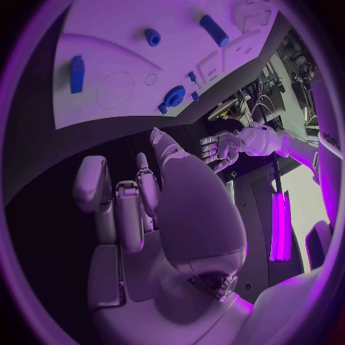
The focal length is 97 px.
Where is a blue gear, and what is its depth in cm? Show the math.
Location: (172, 97)
Edge pixels: (166, 105), (184, 87)
Size in pixels = √((184 - 166)² + (105 - 87)²) = 25 px
Actual size ≈ 5.8 cm
Depth = focal length · actual size / size in pixels = 97 · 5.8 / 25 = 22.5 cm
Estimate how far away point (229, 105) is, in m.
1.295
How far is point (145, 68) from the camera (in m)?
0.109
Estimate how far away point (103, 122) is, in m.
0.156
